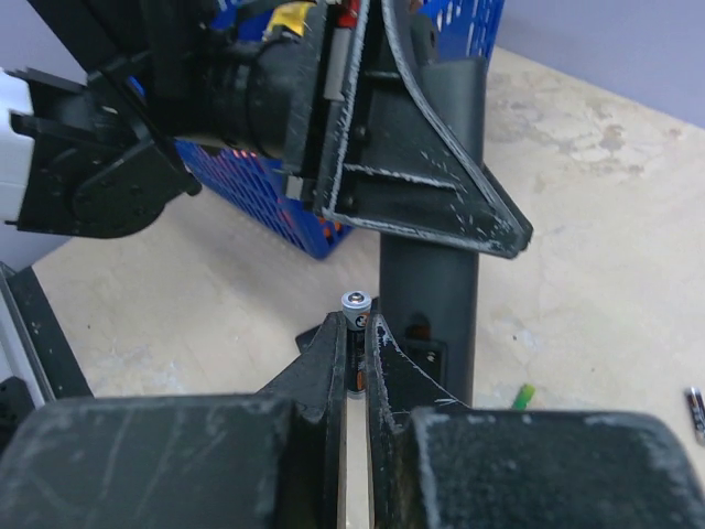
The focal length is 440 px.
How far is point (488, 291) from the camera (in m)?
0.43
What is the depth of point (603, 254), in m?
0.43
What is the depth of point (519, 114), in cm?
56.3
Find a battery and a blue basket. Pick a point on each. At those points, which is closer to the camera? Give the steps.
Battery: at (356, 302), depth ≈ 14.2 cm
Blue basket: at (240, 176), depth ≈ 43.1 cm
Depths: 14.2 < 43.1
Closer: battery
